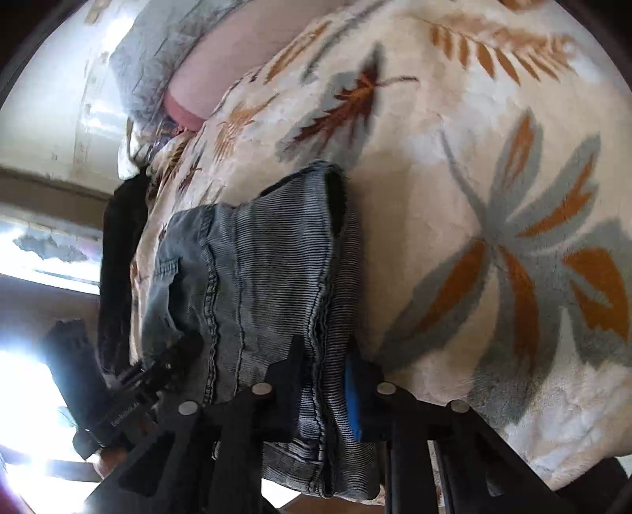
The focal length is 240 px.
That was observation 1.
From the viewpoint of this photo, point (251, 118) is 26.7 cm away.
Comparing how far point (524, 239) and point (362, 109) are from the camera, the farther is point (362, 109).
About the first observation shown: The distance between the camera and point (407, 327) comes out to 10.4 cm.
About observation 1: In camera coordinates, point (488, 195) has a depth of 8.6 cm.
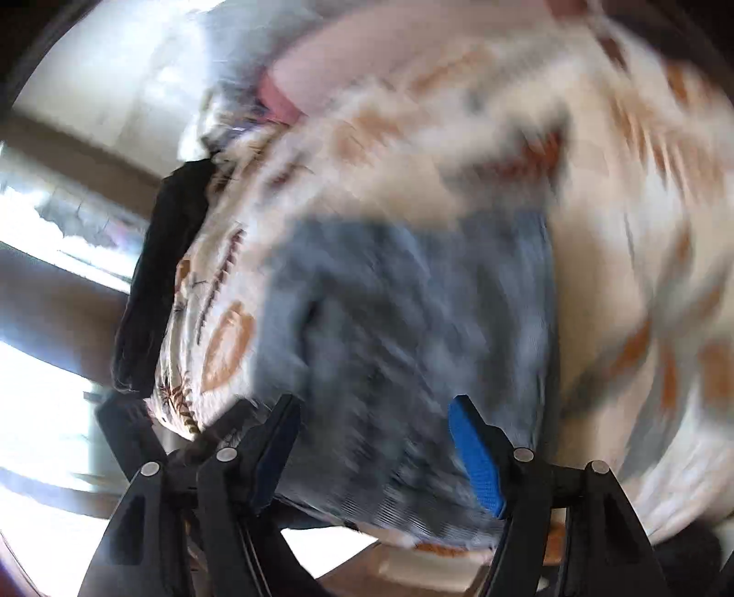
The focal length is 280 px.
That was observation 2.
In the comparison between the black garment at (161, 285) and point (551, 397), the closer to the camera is point (551, 397).
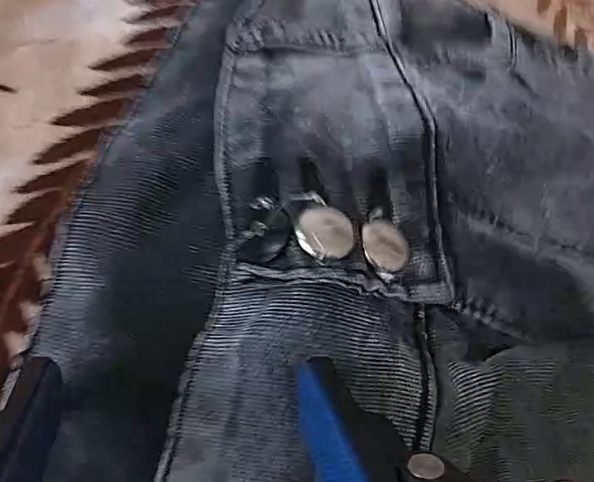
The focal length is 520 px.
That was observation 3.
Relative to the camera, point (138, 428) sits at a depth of 12.0 cm.
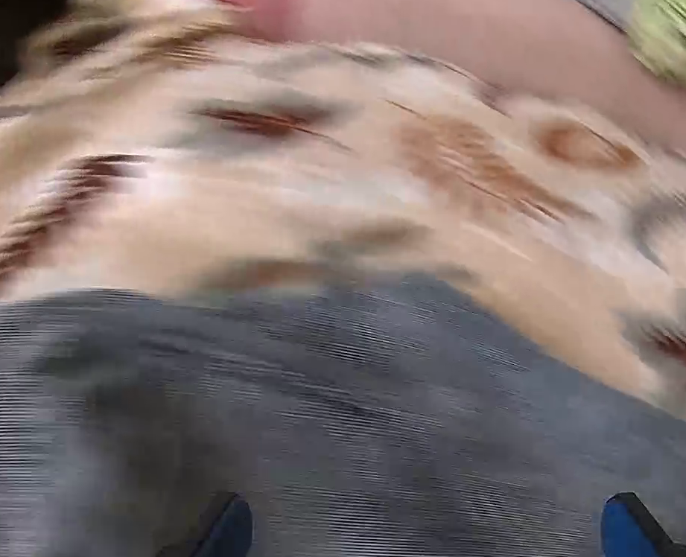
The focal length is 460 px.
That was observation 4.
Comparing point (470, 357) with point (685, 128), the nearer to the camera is point (470, 357).
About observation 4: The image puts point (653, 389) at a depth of 21.9 cm.
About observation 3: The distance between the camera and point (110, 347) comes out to 12.7 cm.
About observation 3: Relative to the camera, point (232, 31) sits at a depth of 19.2 cm.
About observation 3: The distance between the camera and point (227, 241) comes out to 14.7 cm.
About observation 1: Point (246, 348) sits 14.0 cm from the camera.
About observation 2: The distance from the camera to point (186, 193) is 61.0 cm.
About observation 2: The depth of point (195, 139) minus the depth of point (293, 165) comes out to 16.7 cm.
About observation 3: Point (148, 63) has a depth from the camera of 18.5 cm.
